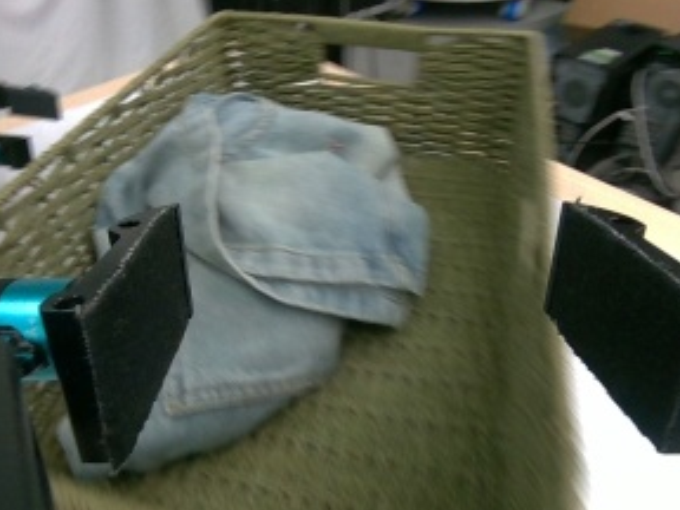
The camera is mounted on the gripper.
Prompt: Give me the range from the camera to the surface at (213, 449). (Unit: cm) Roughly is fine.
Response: 25 cm.

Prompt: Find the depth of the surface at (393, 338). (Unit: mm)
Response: 304 mm.

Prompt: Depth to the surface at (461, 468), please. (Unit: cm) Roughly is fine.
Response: 25 cm.

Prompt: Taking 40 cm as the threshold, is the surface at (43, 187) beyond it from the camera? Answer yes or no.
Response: No.

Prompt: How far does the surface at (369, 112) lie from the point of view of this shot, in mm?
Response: 428 mm.

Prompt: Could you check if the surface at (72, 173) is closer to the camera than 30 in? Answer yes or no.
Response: Yes.

